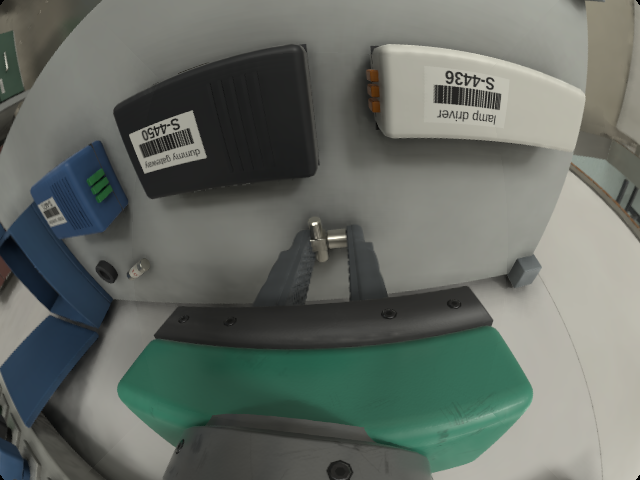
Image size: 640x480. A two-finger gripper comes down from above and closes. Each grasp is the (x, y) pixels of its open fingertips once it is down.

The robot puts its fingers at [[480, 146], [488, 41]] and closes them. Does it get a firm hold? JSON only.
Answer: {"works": true}

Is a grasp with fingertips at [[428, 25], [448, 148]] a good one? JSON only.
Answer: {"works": true}

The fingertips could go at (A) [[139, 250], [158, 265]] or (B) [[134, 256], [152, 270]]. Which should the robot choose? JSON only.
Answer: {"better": "B", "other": "misses"}

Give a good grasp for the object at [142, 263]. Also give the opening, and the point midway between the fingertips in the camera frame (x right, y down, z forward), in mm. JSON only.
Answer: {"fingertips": [[128, 257], [148, 275]], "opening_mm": 35, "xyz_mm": [-218, 32, 228]}

